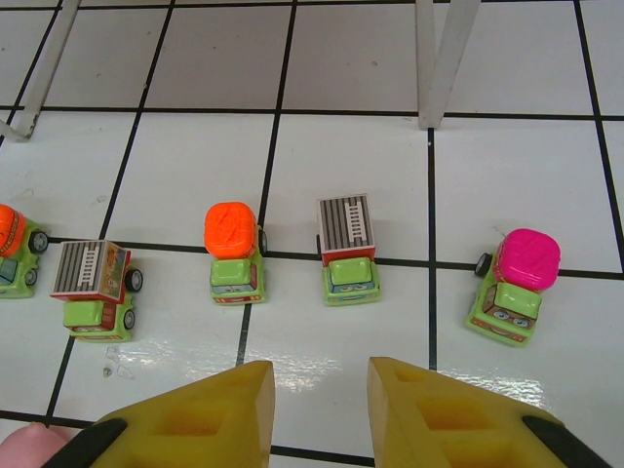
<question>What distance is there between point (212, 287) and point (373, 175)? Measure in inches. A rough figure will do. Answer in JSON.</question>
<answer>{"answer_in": 5}</answer>
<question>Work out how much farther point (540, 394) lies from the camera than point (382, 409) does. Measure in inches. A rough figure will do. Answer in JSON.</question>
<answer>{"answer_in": 4}</answer>
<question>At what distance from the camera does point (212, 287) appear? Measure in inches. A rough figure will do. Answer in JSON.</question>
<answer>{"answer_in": 8}</answer>
